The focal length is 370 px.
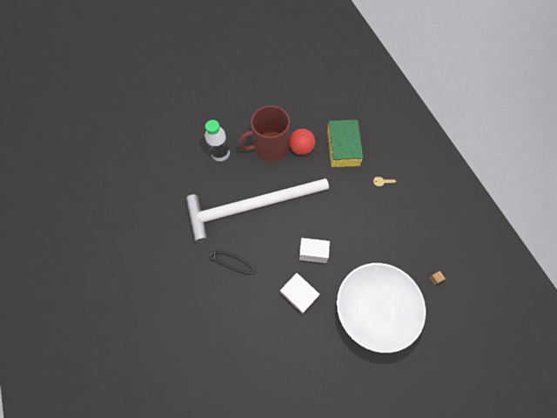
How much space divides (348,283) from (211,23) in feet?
2.823

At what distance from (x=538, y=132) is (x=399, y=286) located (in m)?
1.751

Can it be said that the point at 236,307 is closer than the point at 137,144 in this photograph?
Yes

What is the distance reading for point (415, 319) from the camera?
739 mm

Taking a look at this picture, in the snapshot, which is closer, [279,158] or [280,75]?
[279,158]

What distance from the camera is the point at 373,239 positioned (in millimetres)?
844

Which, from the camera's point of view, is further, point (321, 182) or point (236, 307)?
point (321, 182)

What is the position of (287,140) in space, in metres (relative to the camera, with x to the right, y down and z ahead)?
(0.022, -0.162, 0.887)

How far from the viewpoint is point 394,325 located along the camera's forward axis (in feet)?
2.504

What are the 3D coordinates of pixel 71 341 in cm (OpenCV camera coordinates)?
(-42.5, 27.3, 76.9)

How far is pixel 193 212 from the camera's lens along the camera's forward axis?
0.850 meters

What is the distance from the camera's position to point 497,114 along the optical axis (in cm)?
203.8

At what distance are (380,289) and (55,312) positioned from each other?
0.693m

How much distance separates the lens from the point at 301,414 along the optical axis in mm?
710

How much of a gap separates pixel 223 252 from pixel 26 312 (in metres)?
0.432

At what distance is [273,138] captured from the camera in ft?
2.740

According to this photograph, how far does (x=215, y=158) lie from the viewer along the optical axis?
3.038 feet
